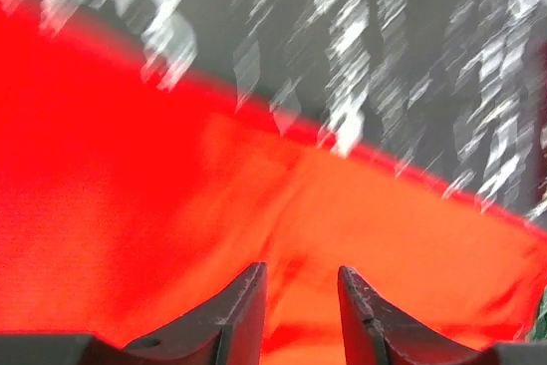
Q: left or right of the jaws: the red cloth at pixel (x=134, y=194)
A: left
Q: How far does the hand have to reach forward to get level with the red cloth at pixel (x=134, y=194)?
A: 2.7in
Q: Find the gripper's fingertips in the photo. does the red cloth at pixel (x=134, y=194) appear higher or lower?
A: higher
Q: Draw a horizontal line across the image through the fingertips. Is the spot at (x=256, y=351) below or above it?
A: below
